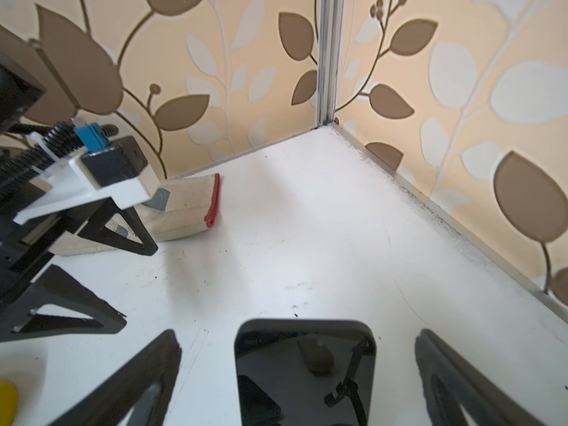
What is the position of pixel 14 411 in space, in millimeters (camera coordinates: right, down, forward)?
(-276, 190, 259)

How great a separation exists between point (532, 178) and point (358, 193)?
0.22 metres

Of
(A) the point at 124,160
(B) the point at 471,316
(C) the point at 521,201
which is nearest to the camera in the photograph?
(A) the point at 124,160

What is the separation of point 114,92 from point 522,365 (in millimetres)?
638

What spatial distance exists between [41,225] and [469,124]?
479 millimetres

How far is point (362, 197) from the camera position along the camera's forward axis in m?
0.41

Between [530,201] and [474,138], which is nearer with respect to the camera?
[530,201]

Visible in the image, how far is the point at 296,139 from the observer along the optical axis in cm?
52.5

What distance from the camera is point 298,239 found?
362 millimetres

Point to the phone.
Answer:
(306, 372)

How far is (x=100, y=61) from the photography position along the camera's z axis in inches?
14.30

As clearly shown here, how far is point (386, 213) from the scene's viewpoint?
14.99 inches

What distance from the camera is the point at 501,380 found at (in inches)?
9.39

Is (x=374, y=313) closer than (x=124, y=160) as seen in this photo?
No

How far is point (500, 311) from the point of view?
278 mm

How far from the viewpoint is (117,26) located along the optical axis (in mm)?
349

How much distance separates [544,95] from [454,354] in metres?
0.33

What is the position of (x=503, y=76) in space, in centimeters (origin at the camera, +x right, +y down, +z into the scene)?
(26.1, -15.2, 27.2)
